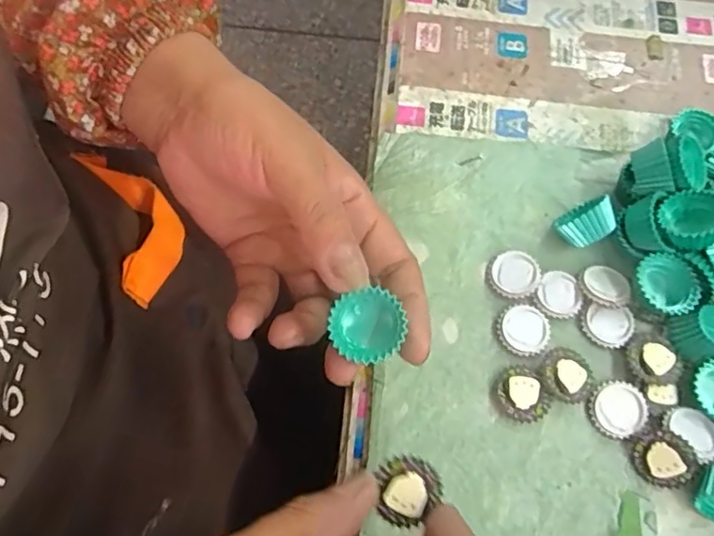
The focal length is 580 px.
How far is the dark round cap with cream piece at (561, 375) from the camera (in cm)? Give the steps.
Edges: (541, 360), (588, 390)
Physical size ≈ 2.9 cm
Apparent size = √((588 - 541)² + (390 - 360)²) = 56 px
Distance from the camera = focal length · physical size / apparent size = 580 · 2.9 / 56 = 30.0 cm
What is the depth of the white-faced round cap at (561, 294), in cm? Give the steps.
Edges: (534, 298), (583, 298)
Physical size ≈ 2.6 cm
Apparent size = 583 - 534 = 49 px
Distance from the camera = focal length · physical size / apparent size = 580 · 2.6 / 49 = 30.8 cm
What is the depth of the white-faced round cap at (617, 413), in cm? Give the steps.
Edges: (587, 409), (648, 409)
Physical size ≈ 3.1 cm
Apparent size = 648 - 587 = 61 px
Distance from the camera = focal length · physical size / apparent size = 580 · 3.1 / 61 = 29.5 cm
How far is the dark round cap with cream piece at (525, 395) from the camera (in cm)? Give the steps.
Edges: (493, 396), (551, 396)
Physical size ≈ 3.0 cm
Apparent size = 551 - 493 = 58 px
Distance from the camera = focal length · physical size / apparent size = 580 · 3.0 / 58 = 30.0 cm
